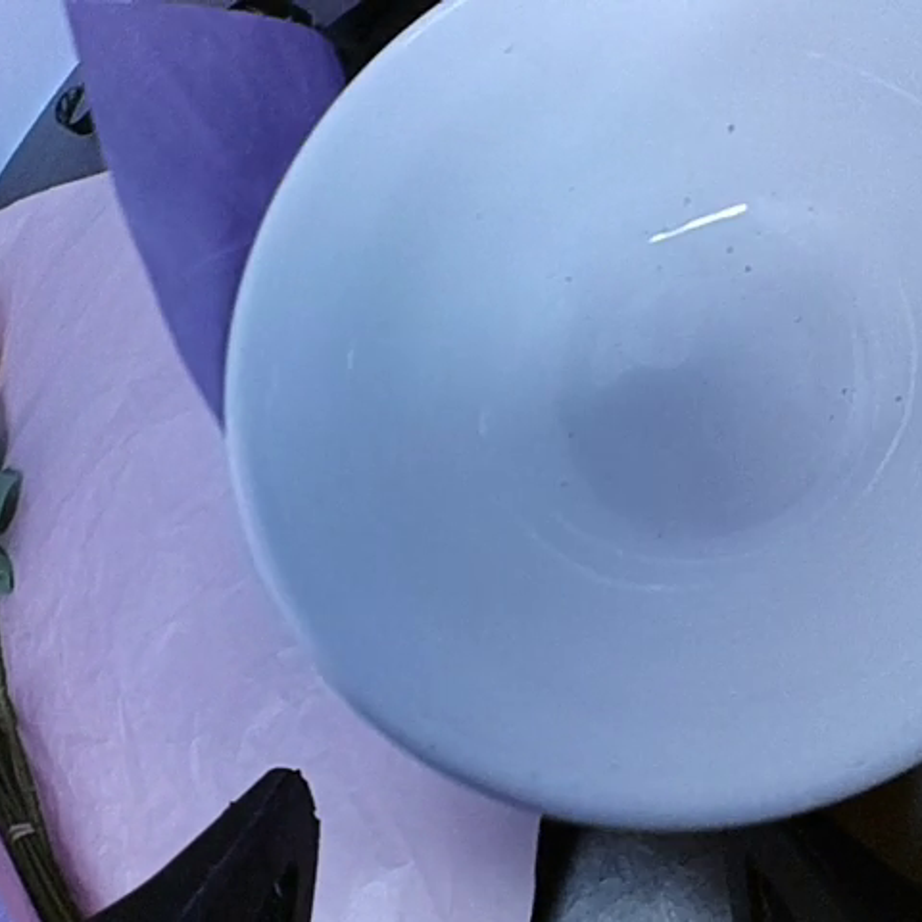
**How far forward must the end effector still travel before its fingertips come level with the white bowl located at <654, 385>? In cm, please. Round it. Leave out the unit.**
3

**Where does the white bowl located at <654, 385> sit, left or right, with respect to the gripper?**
right

